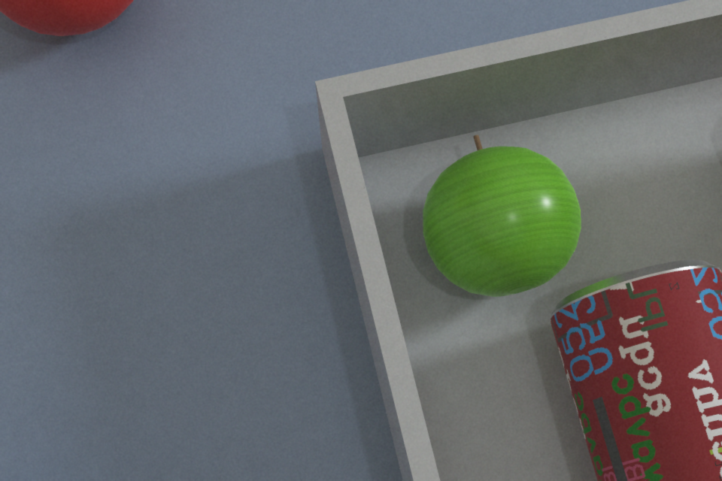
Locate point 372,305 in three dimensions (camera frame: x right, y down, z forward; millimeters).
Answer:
(5, 26, 418)

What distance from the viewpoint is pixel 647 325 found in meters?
0.415

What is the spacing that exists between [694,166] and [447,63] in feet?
0.474

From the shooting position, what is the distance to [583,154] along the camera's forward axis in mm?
514

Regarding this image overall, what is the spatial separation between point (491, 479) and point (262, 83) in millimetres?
221

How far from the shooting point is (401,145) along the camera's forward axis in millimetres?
512

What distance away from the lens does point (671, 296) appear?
41.7 centimetres

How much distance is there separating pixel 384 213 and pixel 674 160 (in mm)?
142

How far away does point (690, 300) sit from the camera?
0.418 meters

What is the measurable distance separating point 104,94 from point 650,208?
0.272 metres

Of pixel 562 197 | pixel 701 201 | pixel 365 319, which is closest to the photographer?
pixel 562 197

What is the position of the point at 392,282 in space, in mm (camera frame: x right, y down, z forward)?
(15, 19, 496)

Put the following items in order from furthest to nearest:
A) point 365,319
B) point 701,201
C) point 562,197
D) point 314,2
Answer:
point 314,2 > point 701,201 > point 365,319 > point 562,197

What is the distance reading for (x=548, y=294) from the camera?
19.44 inches

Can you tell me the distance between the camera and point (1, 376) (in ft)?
1.596

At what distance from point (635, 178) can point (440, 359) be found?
5.12 inches

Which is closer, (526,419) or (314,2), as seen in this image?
(526,419)

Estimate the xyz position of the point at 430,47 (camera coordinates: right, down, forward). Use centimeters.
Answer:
(3.5, -9.7, 53.5)

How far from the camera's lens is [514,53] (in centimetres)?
45.1

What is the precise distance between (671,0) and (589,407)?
23.1cm

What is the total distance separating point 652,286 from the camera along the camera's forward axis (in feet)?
1.372

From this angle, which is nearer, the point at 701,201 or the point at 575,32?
the point at 575,32
